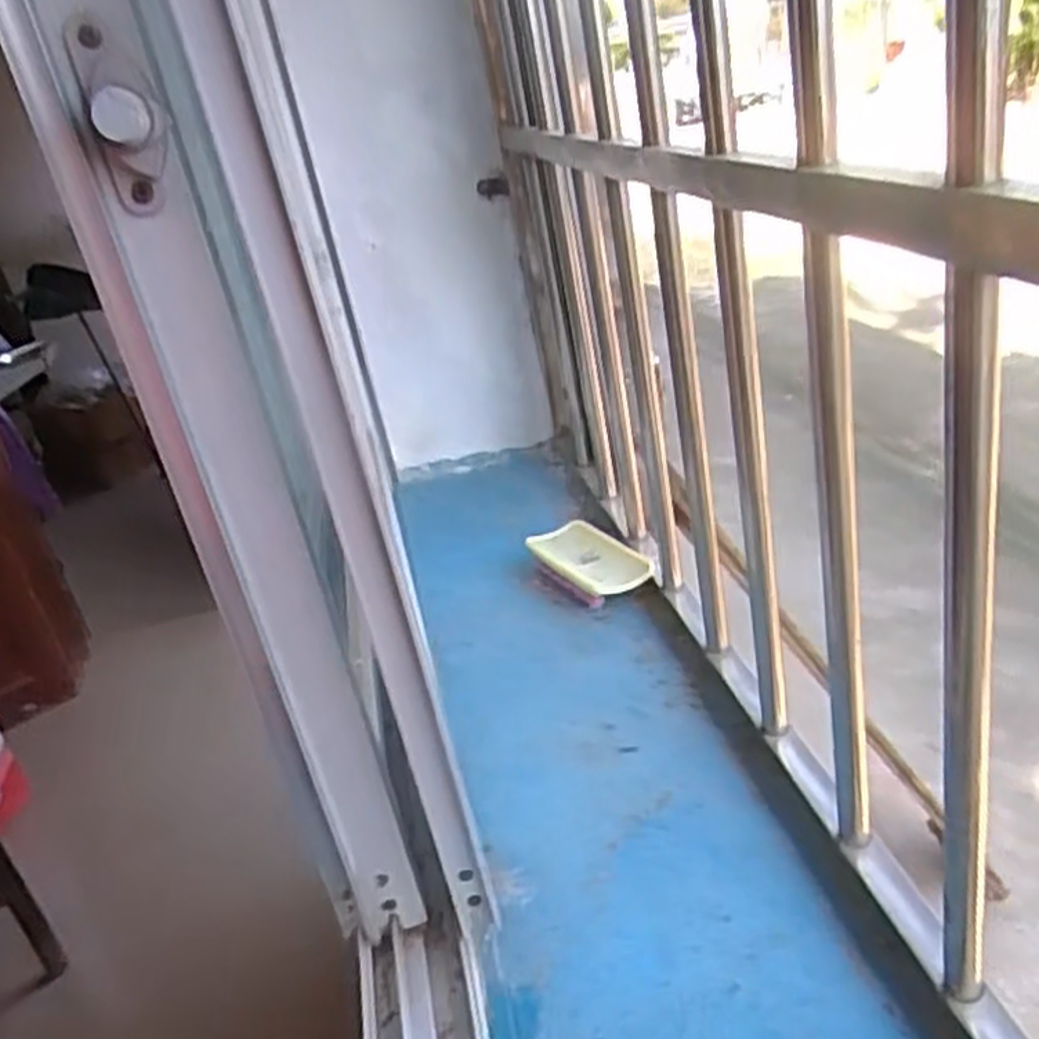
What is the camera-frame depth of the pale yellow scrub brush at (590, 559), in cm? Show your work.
Opposite edges: (525, 540), (655, 575)
True size across the line of sight: about 12.3 cm
Size in pixels = sqrt((655 - 525)^2 + (575 - 540)^2) = 135 px
Focal length: about 990 px
Distance from the camera = focal length * true size / size in pixels = 990 * 12.3 / 135 = 90.2 cm
